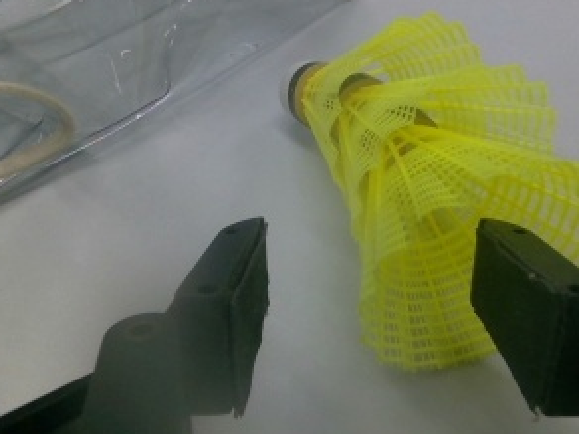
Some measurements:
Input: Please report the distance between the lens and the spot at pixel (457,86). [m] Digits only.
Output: 0.121
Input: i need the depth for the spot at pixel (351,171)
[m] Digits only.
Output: 0.120
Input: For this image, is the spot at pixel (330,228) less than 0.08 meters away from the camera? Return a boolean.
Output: false
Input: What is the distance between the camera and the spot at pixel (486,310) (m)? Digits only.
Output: 0.086
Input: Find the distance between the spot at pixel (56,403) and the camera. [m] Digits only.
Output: 0.063
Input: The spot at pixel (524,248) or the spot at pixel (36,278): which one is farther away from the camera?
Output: spot at pixel (36,278)
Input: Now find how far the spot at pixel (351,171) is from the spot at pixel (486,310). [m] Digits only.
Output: 0.052
